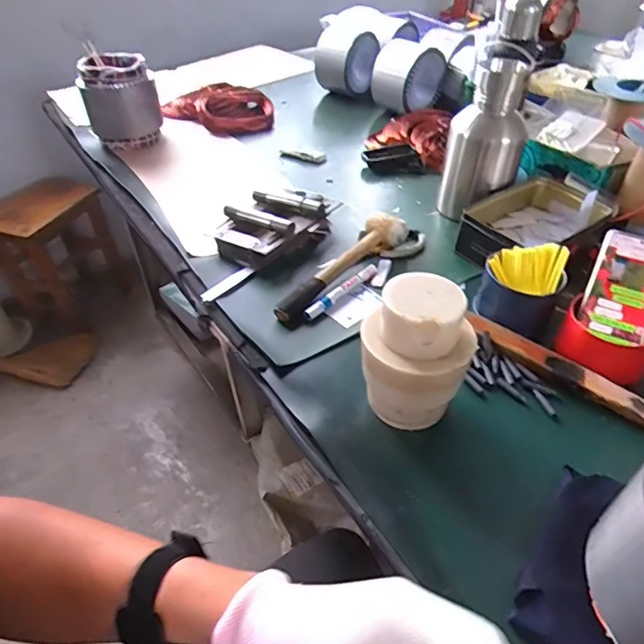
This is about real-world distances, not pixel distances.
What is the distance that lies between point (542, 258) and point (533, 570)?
395 mm

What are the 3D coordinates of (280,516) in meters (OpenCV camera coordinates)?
(-0.091, 0.427, 1.086)

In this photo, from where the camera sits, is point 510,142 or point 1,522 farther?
point 510,142

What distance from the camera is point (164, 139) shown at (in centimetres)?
117.2

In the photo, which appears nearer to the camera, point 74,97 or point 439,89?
point 439,89

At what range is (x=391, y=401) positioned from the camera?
1.713 feet

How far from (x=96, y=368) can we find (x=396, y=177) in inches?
49.09

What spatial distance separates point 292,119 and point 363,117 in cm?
24.6

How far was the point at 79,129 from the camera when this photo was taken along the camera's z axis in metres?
1.151

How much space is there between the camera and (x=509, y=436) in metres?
0.532

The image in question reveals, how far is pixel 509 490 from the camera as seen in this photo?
0.479 metres

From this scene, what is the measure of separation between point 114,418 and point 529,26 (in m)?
1.384

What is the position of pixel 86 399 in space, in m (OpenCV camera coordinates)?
(-0.733, 0.242, 1.541)

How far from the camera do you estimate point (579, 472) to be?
19.28 inches

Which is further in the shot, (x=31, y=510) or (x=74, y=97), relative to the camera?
(x=74, y=97)

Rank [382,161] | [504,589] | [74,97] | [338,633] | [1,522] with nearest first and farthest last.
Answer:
[338,633] → [1,522] → [504,589] → [382,161] → [74,97]

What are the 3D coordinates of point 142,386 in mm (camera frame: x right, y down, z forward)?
(-592, 210, 1626)

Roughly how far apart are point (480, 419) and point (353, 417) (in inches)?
5.55

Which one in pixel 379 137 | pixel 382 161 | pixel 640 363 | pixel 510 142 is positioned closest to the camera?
pixel 640 363

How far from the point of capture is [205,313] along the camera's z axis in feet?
2.326

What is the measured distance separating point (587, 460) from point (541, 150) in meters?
0.676

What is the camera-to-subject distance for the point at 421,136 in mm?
1085

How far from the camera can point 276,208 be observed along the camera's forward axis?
0.861 meters
